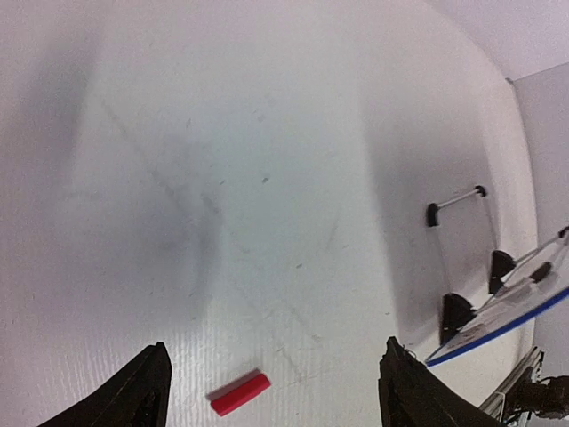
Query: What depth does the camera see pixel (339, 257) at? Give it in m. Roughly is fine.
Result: Its depth is about 0.23 m.
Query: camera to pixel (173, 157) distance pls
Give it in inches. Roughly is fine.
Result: Close to 7 in.
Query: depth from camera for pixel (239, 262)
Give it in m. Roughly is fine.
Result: 0.19 m or so.
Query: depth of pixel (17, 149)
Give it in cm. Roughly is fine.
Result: Its depth is about 13 cm.
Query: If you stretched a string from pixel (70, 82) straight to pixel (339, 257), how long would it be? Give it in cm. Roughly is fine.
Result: Approximately 23 cm.
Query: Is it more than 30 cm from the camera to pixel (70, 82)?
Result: no
